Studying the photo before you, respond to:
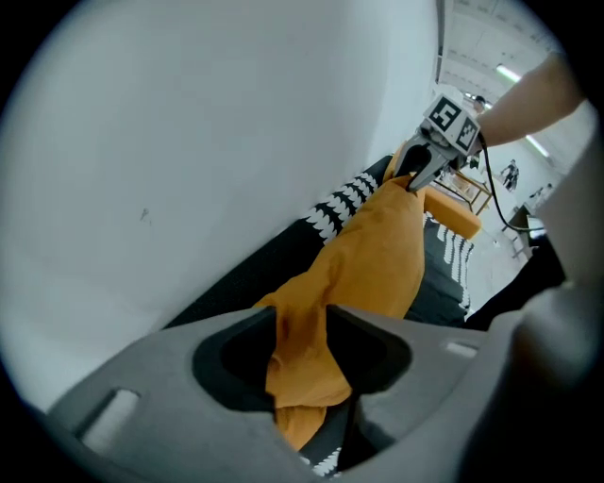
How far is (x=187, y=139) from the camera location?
8.7cm

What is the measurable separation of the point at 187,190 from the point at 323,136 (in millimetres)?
228

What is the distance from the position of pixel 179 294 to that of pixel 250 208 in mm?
158

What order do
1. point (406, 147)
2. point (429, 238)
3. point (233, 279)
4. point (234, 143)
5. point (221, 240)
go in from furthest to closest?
point (429, 238) > point (406, 147) > point (233, 279) > point (221, 240) > point (234, 143)

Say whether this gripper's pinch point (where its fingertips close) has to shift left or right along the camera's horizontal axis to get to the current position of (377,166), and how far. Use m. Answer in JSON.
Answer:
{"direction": "right", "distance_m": 0.289}

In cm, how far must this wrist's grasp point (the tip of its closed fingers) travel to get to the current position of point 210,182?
15.6

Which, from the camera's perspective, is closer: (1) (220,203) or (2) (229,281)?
(1) (220,203)

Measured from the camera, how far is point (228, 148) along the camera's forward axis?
0.123m

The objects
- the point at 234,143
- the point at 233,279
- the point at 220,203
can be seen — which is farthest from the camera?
the point at 233,279

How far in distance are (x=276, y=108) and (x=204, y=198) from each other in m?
0.134

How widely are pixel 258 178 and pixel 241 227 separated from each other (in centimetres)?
7.2

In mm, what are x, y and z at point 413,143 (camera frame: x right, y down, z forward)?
(241, -211, 227)

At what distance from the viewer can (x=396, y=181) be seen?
26.5 centimetres

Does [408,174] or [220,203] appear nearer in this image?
[220,203]

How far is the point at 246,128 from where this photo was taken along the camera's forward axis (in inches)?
4.86

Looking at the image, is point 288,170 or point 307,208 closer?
point 288,170

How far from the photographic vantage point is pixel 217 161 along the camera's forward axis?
12.1 centimetres

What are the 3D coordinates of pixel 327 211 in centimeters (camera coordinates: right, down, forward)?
(5.2, -6.2, 30.2)

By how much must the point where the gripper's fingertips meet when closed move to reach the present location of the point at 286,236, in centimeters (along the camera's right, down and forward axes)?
(-3.8, -6.1, 14.6)

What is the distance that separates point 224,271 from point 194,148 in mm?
169

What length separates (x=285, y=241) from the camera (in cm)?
25.0

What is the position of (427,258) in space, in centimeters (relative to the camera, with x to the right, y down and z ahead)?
(58.0, 8.2, 53.9)

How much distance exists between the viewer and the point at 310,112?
0.169 meters

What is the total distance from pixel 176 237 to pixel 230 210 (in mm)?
70

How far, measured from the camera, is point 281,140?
16.5cm

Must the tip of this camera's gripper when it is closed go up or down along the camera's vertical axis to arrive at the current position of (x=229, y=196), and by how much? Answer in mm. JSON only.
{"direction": "up", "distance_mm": 106}

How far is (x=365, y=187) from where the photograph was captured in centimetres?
39.0
